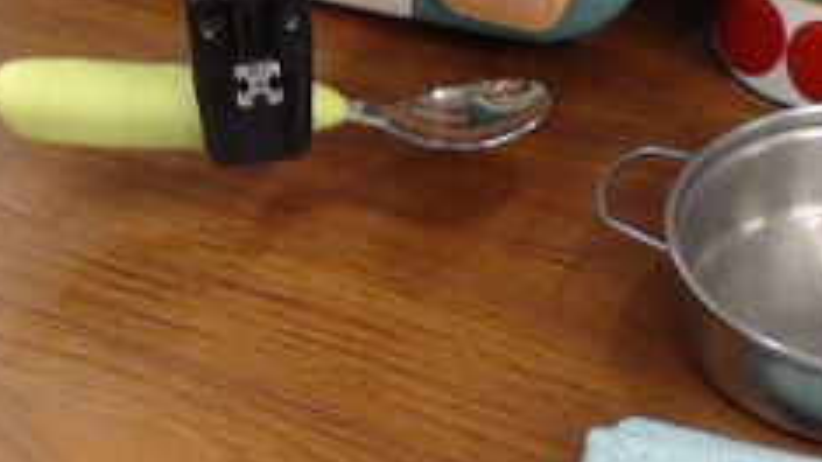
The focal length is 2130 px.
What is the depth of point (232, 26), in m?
0.487
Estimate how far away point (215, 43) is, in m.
0.494
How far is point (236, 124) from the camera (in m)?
0.519
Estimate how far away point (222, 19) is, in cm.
49.0
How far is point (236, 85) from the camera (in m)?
0.512
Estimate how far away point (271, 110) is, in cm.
51.8
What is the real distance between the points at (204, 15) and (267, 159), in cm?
4.8
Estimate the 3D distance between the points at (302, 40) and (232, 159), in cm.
3.9
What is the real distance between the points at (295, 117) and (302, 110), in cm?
0.9
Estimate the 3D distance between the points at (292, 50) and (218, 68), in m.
0.018
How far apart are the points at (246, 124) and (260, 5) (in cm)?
5.5
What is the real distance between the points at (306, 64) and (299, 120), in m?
0.022
